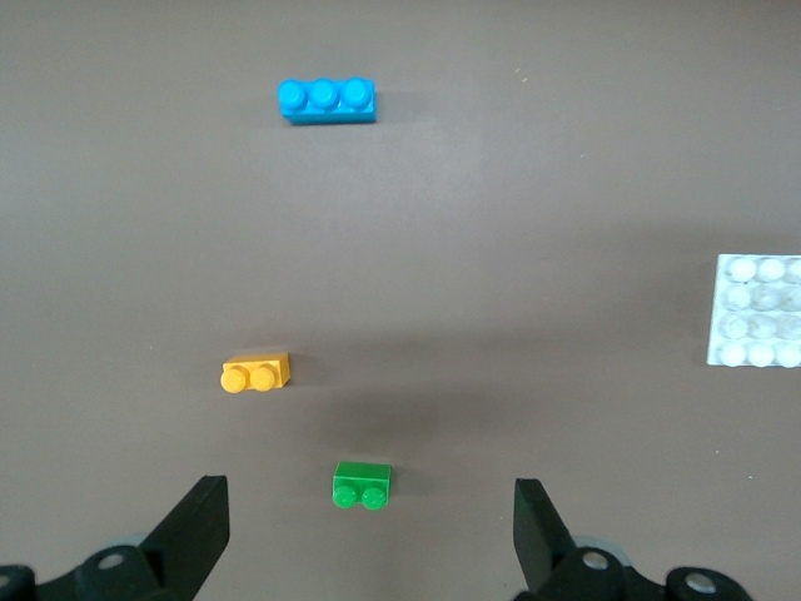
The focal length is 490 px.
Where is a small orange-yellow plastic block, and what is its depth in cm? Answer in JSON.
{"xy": [248, 372], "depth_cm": 52.2}
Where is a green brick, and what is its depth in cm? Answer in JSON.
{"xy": [359, 482], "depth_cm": 54.8}
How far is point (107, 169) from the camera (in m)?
0.53
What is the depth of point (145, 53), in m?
0.52
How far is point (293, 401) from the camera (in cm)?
57.2
